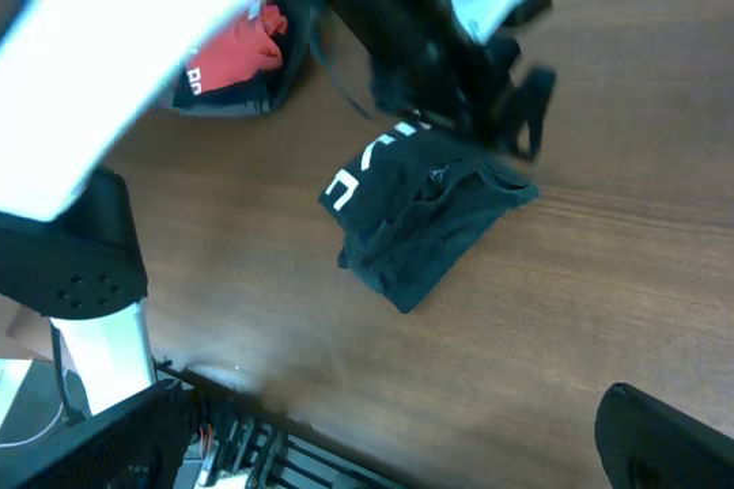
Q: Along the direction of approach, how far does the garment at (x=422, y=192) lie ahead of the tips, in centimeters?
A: Looks like 42.5cm.
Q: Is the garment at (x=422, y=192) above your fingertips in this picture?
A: Yes.
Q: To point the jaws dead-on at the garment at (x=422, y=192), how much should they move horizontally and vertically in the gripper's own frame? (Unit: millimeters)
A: Go 31mm to the right and 90mm down.
